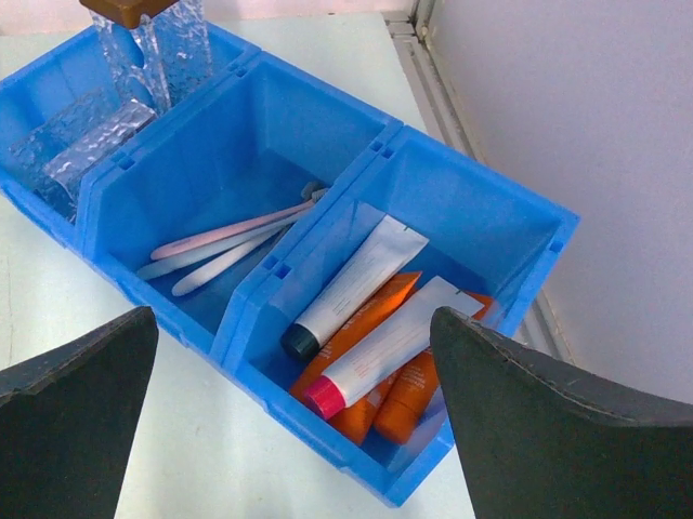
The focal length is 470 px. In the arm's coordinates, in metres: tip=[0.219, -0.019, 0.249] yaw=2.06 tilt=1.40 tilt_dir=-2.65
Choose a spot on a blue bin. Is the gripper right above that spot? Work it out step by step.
Blue bin: at (267, 132)
Spot straight below the gripper: (295, 430)
Offset right in the picture ≈ -0.029 m
Offset up in the picture ≈ 0.299 m
Picture right, in the arm's axes = (cos(yaw), sin(yaw)) = (cos(2.06), sin(2.06)) = (-0.470, 0.883)
Picture up, in the arm's axes = (-sin(yaw), cos(yaw)) = (-0.883, -0.470)
Move = offset right × picture right + offset up × picture up = -0.029 × (-0.470, 0.883) + 0.299 × (-0.883, -0.470) = (-0.250, -0.166) m
Target = tip + move = (0.219, -0.019) + (-0.250, -0.166) = (-0.031, -0.185) m
Distance to move = √((-0.250)² + (-0.166)²) = 0.300 m
Lined up (within 0.02 m)? 0.300 ≥ 0.02, so no
